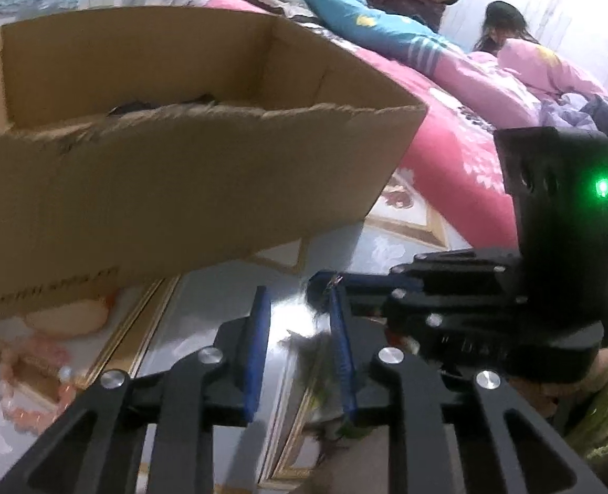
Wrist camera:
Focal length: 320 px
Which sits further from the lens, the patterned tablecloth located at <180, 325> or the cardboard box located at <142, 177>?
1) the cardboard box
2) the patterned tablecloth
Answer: 2
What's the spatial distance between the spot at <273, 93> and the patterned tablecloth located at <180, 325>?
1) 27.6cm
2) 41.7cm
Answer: 1
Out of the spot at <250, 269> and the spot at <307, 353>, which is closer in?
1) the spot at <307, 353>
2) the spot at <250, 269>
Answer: 1
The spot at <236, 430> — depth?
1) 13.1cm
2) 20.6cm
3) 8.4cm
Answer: 1
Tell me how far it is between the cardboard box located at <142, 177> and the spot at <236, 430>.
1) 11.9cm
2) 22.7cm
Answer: 1
